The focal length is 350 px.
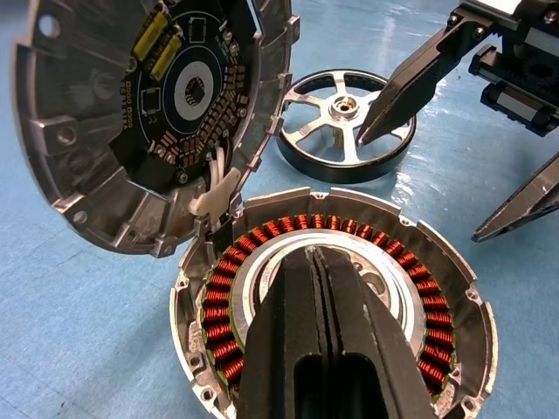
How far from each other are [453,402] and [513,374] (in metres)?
0.050

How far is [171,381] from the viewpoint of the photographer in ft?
0.381

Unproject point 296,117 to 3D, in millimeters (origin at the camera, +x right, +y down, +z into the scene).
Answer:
(12, -70, 250)

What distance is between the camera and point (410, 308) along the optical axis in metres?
0.108

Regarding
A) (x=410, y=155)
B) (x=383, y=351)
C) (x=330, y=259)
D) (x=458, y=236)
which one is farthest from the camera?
(x=410, y=155)

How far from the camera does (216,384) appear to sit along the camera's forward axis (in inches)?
3.71

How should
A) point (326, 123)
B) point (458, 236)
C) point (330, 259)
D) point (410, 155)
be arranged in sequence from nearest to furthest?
point (330, 259) < point (458, 236) < point (326, 123) < point (410, 155)

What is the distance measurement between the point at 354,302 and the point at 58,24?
0.232 feet

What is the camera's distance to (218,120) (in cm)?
11.0

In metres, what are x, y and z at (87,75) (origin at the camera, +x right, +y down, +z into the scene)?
(-0.035, -0.025, 0.061)

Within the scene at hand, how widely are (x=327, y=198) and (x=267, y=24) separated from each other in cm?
6.5

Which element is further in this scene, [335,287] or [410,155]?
[410,155]

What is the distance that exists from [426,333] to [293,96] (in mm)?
159

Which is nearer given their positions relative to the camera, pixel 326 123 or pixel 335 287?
pixel 335 287

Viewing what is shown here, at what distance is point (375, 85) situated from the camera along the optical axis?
0.704 feet

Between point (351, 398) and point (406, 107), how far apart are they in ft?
0.460

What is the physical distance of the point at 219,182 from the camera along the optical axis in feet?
0.379

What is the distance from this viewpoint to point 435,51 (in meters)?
0.150

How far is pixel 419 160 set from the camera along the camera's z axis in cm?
21.8

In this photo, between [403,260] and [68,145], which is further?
[403,260]

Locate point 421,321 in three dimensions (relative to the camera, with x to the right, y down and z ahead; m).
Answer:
(0.044, 0.033, 0.106)

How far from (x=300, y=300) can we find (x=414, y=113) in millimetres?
134

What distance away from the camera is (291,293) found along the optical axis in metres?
0.075
